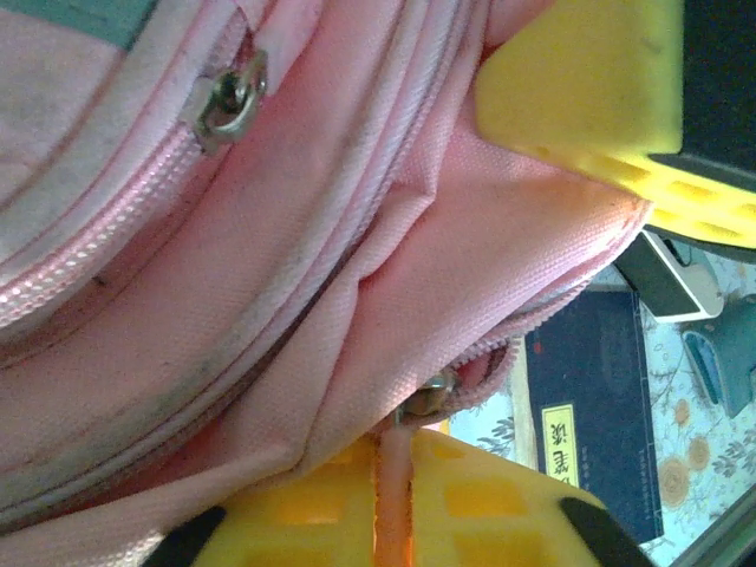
[request] Is the gap between the fingertips and the bag at x=236, y=295 smaller than 0.063 meters? (Y/N)
[reply] Y
[request] Quick sanity check: is the zip slider at x=431, y=396 closer than 0.04 meters to the end effector tips? (Y/N)
[reply] Y
